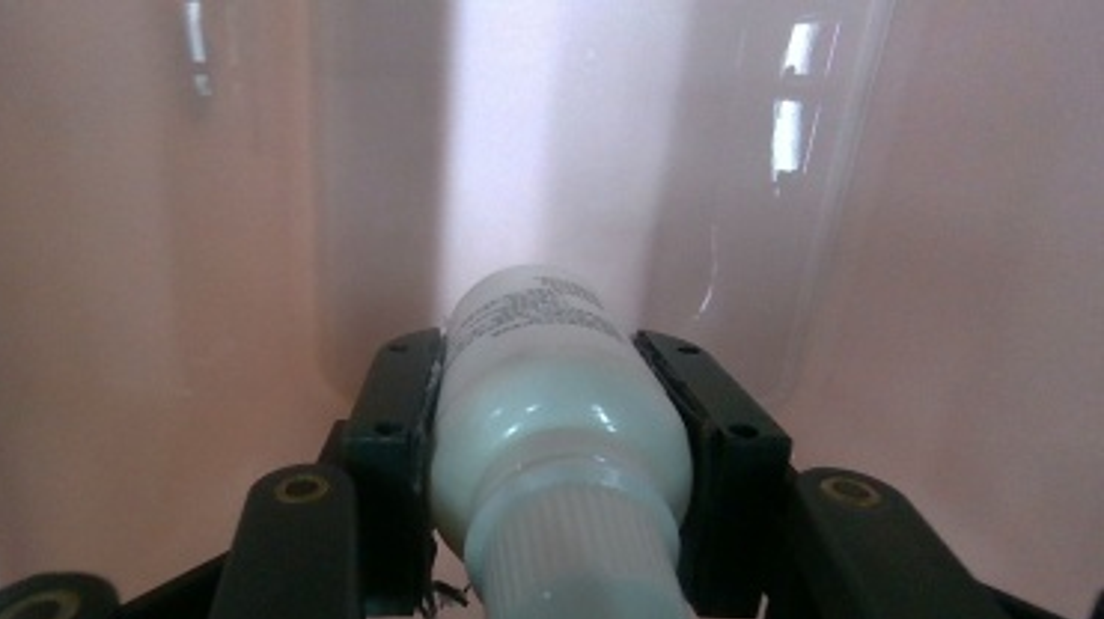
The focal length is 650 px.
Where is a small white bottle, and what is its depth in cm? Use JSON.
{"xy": [563, 465], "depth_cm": 6.8}
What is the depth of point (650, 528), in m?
0.07
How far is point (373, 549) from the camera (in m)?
0.08
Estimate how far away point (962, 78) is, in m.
0.16
